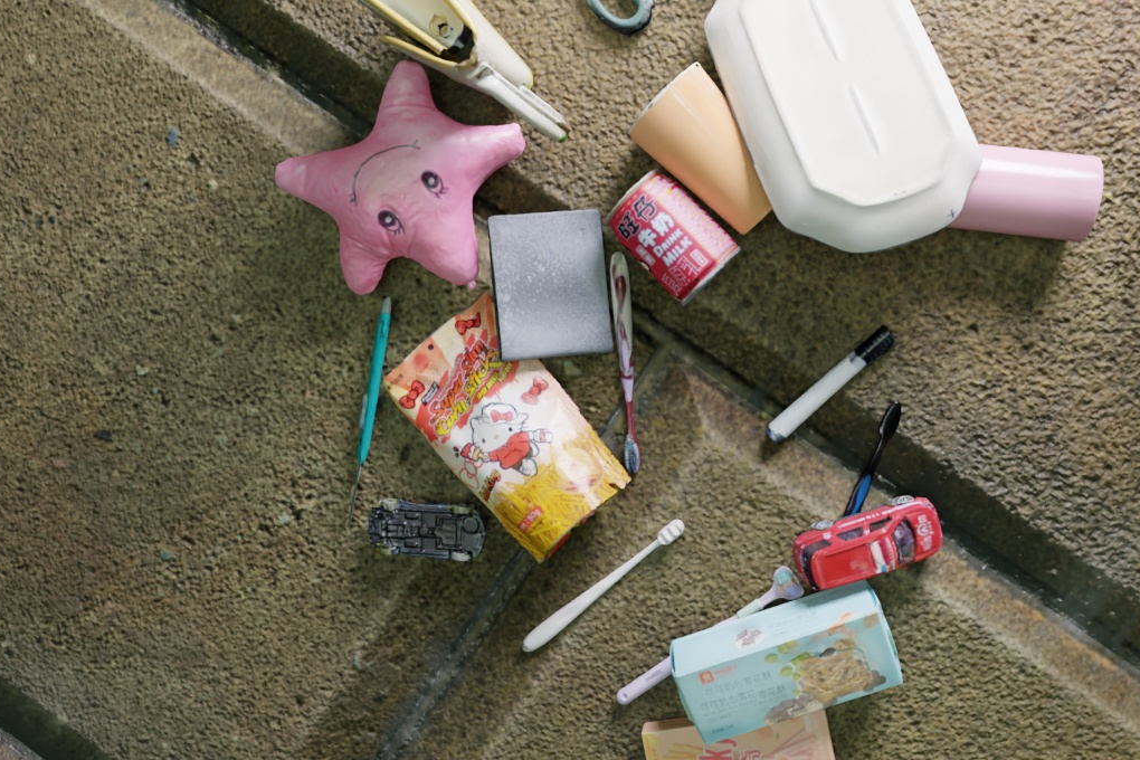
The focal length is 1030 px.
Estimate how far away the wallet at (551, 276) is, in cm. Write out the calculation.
Endpoints: (545, 212), (556, 357)
Actual size ≈ 11.9 cm
Apparent size = √((556 − 545)² + (357 − 212)²) = 145 px
Depth = focal length × actual size / apparent size = 1030 × 11.9 / 145 = 84.5 cm
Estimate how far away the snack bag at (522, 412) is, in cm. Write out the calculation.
Endpoints: (429, 336), (579, 525)
Actual size ≈ 20.1 cm
Apparent size = √((579 − 429)² + (525 − 336)²) = 241 px
Depth = focal length × actual size / apparent size = 1030 × 20.1 / 241 = 85.9 cm
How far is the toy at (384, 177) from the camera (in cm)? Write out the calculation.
Endpoints: (343, 276), (520, 127)
Actual size ≈ 18.9 cm
Apparent size = √((520 − 343)² + (276 − 127)²) = 231 px
Depth = focal length × actual size / apparent size = 1030 × 18.9 / 231 = 84.3 cm
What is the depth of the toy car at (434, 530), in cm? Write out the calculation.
Endpoints: (368, 525), (486, 536)
Actual size ≈ 10.2 cm
Apparent size = √((486 − 368)² + (536 − 525)²) = 119 px
Depth = focal length × actual size / apparent size = 1030 × 10.2 / 119 = 88.3 cm
